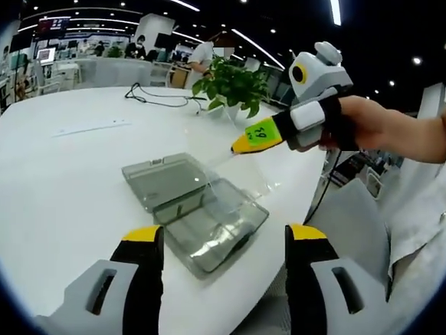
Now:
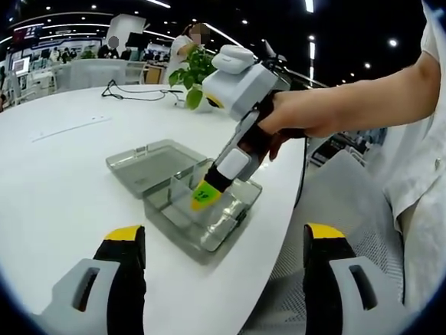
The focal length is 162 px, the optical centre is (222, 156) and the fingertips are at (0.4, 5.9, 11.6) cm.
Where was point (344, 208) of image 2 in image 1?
[347, 241]
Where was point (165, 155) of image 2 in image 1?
[180, 169]
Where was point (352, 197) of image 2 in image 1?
[357, 230]
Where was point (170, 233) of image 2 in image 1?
[174, 249]
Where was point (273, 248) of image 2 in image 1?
[271, 269]
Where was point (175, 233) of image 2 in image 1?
[179, 250]
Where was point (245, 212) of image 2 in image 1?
[248, 237]
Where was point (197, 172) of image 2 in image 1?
[208, 190]
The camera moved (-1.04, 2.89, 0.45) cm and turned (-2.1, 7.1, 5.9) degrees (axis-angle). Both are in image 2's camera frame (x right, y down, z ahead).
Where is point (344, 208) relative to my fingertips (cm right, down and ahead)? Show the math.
Same point in image 1: (347, 241)
Lens distortion: too large to triangulate
Estimated depth ~ 21.2 cm
Right of the camera ~ 21.2 cm
Down from the camera ~ 9.1 cm
From the fingertips = (right, down, depth) - fingertips = (21.2, 9.1, 21.2) - (0.4, 5.9, 11.6) = (20.8, 3.2, 9.6) cm
Between the fingers? no
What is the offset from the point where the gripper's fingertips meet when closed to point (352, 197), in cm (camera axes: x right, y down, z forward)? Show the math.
Same point in image 1: (357, 230)
Lens distortion: too large to triangulate
Estimated depth ~ 21.6 cm
Right of the camera ~ 23.4 cm
Down from the camera ~ 7.4 cm
From the fingertips = (right, down, depth) - fingertips = (23.4, 7.4, 21.6) - (0.4, 5.9, 11.6) = (23.0, 1.5, 10.0) cm
Between the fingers? no
